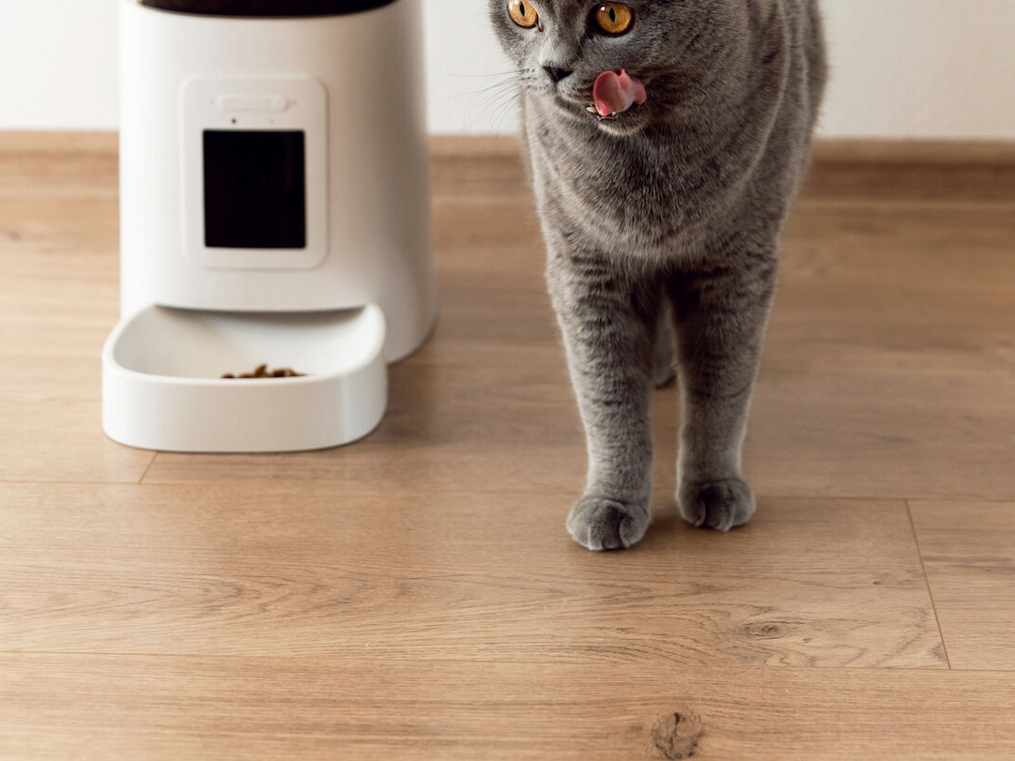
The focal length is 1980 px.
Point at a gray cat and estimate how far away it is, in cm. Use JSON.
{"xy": [662, 108], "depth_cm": 94.9}
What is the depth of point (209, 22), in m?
1.135
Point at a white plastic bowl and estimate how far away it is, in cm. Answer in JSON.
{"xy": [242, 408], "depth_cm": 108.9}
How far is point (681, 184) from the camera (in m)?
0.975
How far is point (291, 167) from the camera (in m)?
1.160
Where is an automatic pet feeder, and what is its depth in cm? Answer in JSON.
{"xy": [269, 100], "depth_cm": 114.7}
